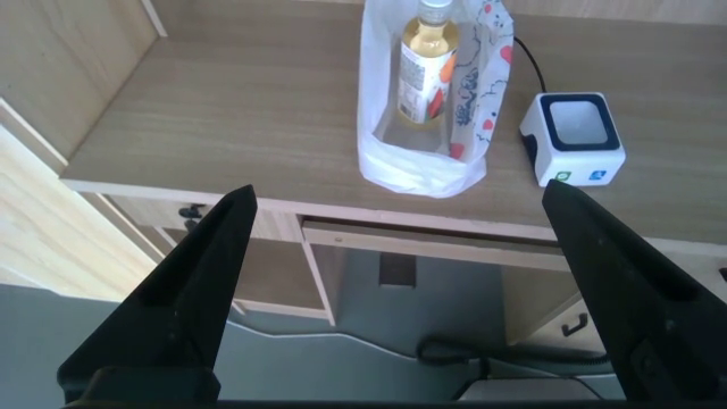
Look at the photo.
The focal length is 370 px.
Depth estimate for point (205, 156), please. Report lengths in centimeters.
Approximately 49.9 cm.

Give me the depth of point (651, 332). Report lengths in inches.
Somewhere near 3.2 in.

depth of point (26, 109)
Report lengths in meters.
It's roughly 0.441 m from the lens.

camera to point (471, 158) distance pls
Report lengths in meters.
0.393 m or so.

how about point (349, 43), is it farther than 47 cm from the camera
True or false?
true

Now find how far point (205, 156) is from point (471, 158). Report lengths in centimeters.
34.1 cm or so.

